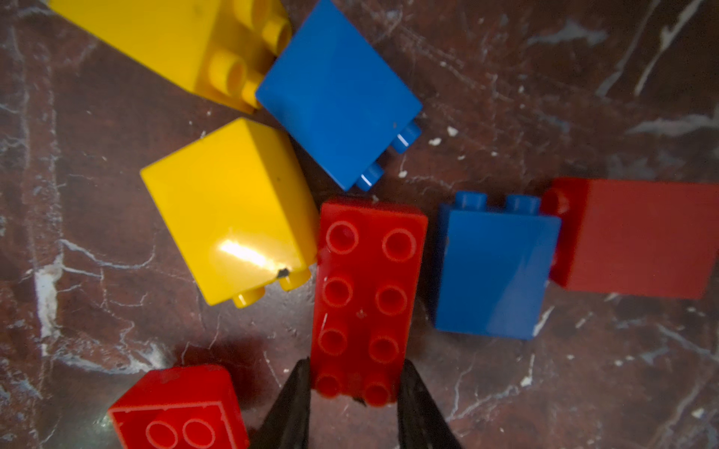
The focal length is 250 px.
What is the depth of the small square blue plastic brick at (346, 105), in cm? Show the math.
Actual size: about 3.8 cm
Edge pixels: (288, 45), (387, 147)
Size in pixels = sqrt((387 - 288)^2 + (147 - 45)^2) = 142 px
Depth = focal length * actual size / size in pixels = 250 * 3.8 / 142 = 6.7 cm
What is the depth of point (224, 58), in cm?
6.1
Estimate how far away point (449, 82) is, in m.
0.08
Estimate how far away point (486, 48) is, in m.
0.08
